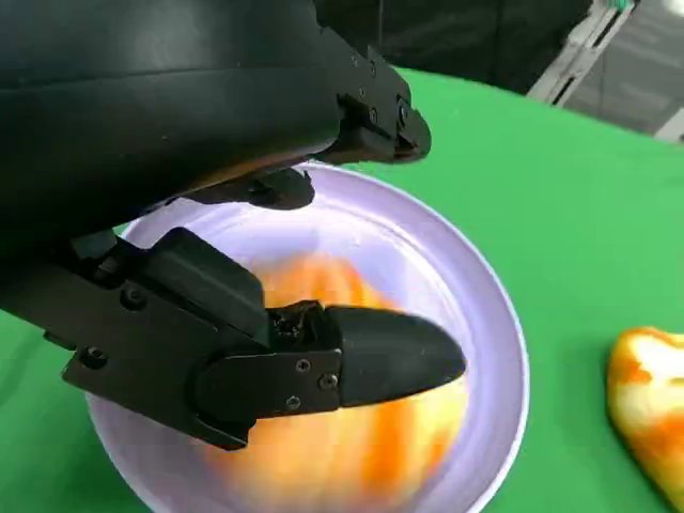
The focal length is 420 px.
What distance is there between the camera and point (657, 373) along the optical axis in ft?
0.69

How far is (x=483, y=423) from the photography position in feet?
0.62

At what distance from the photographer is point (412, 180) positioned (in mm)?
311

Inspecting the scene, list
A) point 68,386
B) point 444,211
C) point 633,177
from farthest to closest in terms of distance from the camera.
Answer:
point 633,177 > point 444,211 > point 68,386

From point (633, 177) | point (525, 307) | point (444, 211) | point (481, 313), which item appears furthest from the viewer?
point (633, 177)

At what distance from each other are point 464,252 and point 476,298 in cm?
2.7

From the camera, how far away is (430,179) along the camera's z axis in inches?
12.52

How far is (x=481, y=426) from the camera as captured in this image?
18.8 cm

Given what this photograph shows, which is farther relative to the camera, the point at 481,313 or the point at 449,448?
the point at 481,313

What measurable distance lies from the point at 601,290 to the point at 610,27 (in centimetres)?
74.9

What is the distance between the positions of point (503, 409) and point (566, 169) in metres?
0.28

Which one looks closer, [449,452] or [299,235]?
[449,452]

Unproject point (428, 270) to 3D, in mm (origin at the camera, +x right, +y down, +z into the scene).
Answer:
(47, 7, 247)

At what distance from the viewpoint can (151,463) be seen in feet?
0.47

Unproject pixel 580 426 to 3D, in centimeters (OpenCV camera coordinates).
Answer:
(12.2, 8.9, 21.8)

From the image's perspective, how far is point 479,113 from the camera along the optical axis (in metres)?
0.40

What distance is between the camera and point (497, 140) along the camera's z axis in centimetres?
38.1

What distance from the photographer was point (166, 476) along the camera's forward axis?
0.14 metres

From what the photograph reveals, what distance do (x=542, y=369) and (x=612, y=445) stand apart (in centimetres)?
4.9

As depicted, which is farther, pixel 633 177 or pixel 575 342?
pixel 633 177

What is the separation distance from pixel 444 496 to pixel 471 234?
6.86 inches

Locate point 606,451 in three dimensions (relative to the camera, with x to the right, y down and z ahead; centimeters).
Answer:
(13.2, 9.9, 21.2)

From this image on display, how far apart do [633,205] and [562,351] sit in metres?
0.21
